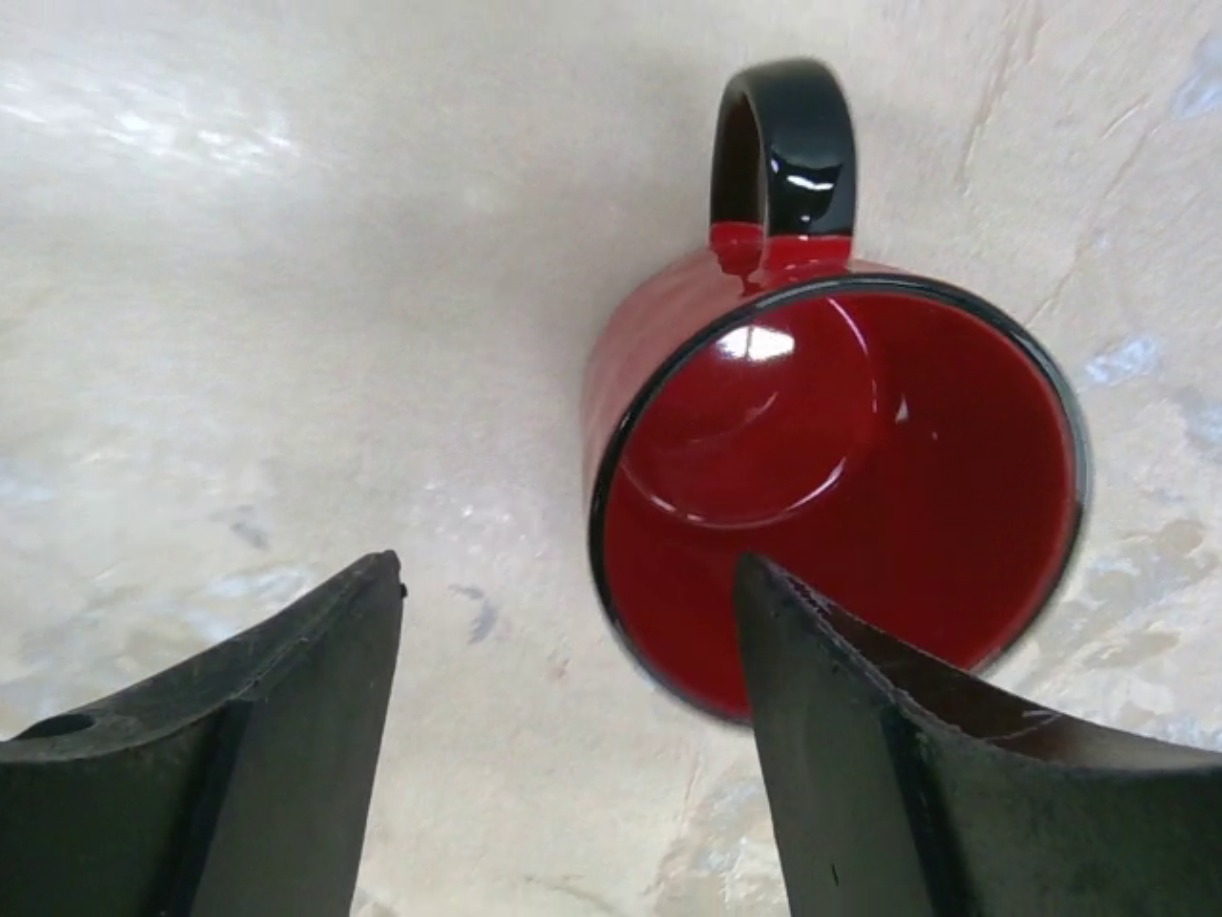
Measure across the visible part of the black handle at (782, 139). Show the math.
Actual span ≈ 2.8 cm
Edge pixels: (782, 60), (782, 234)
Apparent span = 234 − 60 = 174 px
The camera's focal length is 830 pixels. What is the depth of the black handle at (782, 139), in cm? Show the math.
Depth = focal length × actual span / apparent span = 830 × 2.8 / 174 = 13.4 cm
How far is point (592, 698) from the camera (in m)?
0.257
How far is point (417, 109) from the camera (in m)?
0.195
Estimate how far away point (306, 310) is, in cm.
21.1
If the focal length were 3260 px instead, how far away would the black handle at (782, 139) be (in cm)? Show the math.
Depth = focal length × actual span / apparent span = 3260 × 2.8 / 174 = 52.5 cm
